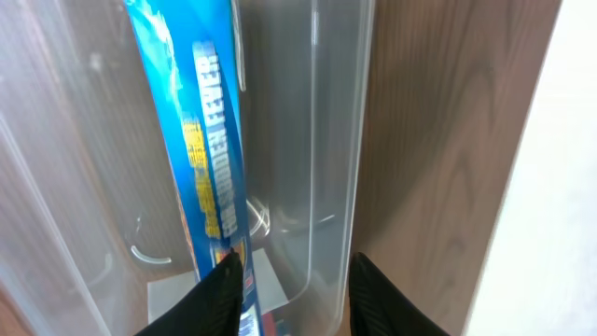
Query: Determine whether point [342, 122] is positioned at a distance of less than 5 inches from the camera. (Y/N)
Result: N
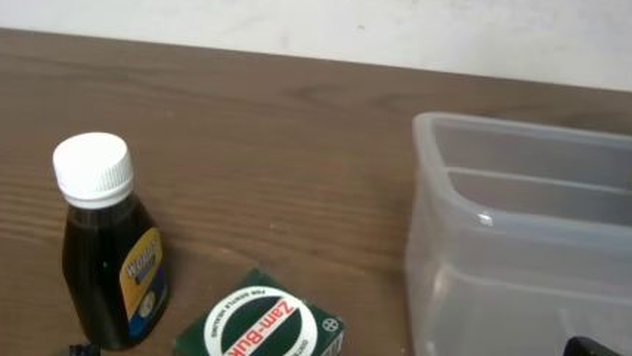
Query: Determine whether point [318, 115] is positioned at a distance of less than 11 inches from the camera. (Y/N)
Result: N
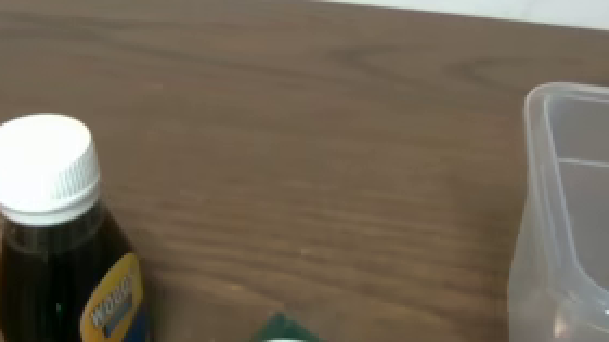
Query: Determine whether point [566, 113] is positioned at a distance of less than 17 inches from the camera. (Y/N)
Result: Y
